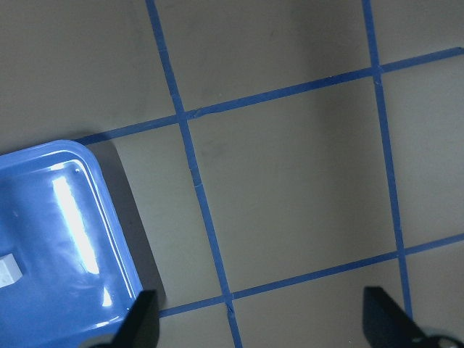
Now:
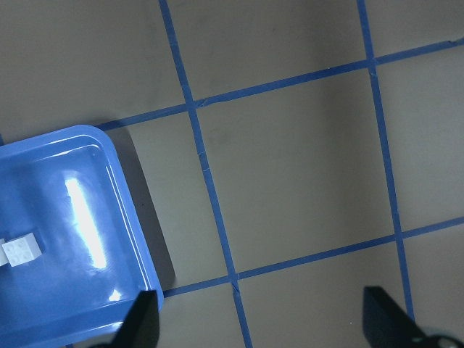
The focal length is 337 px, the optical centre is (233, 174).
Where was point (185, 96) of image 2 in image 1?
[176, 107]
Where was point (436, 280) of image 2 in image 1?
[438, 298]
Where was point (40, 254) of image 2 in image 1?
[20, 276]
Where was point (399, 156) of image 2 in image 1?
[404, 170]
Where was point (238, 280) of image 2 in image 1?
[233, 301]
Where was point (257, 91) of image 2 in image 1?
[254, 101]
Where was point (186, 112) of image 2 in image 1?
[177, 124]
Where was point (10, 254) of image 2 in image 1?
out of view
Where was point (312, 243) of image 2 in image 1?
[310, 261]
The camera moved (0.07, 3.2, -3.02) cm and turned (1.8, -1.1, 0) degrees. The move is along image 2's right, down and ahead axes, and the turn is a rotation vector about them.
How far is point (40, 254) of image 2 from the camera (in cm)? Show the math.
In image 1: (20, 276)
Lens distortion: small
Corrected for the turn = (20, 276) rotated by (-1.8, 1.1, 0) degrees = (27, 286)
Parallax in y = 286 - 254 = 32 px
Pixels from centre = 286 - 174 = 112 px
Depth = (focal length * move down - pixels from centre * move ahead) / parallax = (337 * 3.2 - 112 * (-3.02)) / 32 = (1078.4 - (-338.24)) / 32 = 1416.64 / 32 = 44.3 cm
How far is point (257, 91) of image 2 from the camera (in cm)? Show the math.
In image 1: (254, 101)
Lens distortion: small
Corrected for the turn = (254, 101) rotated by (-1.8, 1.1, 0) degrees = (260, 112)
Parallax in y = 112 - 91 = 21 px
Pixels from centre = 112 - 174 = -62 px
Depth = (focal length * move down - pixels from centre * move ahead) / parallax = (337 * 3.2 - (-62) * (-3.02)) / 21 = (1078.4 - 187.24) / 21 = 891.16 / 21 = 42.4 cm
